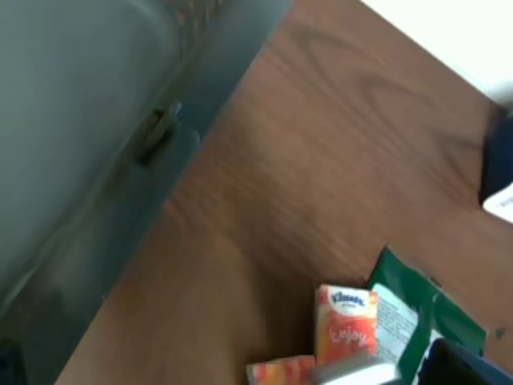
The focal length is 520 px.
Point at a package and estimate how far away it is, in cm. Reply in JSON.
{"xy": [347, 304], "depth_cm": 43.5}
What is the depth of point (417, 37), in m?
0.606
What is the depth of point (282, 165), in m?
0.492
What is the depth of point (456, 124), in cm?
59.2
